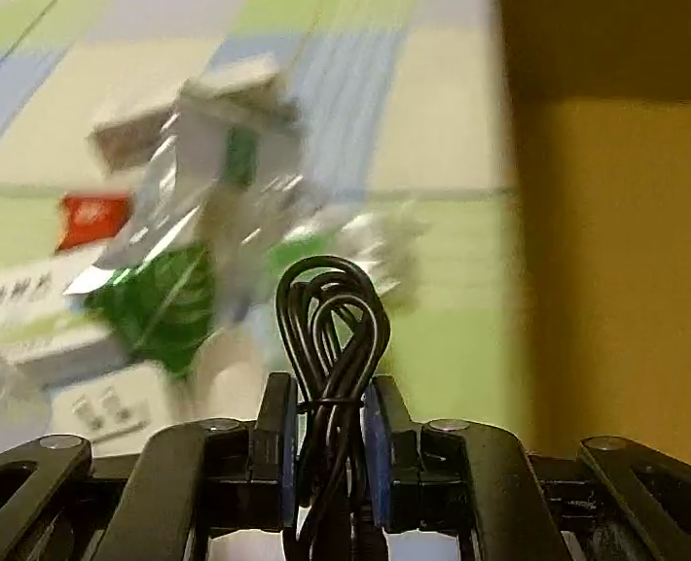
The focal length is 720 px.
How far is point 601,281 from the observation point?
13.45 inches

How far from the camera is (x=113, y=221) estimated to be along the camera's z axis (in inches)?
15.89

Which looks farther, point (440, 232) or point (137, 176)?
point (137, 176)

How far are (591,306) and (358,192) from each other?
14.7 centimetres

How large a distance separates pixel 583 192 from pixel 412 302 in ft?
0.38

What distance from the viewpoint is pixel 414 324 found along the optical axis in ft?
1.14

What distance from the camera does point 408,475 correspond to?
0.10 meters

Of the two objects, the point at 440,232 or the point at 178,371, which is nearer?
the point at 178,371

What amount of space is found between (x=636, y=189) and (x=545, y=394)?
5.62 inches

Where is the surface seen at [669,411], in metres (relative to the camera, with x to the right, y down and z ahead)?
(0.141, 0.059, 0.293)

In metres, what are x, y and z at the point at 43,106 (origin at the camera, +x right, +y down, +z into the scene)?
(-0.233, -0.131, 0.518)

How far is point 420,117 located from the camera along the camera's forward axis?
0.45m

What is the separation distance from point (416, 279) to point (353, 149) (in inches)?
4.30

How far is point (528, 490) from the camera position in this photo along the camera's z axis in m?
0.08

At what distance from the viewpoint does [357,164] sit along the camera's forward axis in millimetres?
425

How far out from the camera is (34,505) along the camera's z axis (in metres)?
0.07

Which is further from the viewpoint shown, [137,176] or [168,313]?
[137,176]

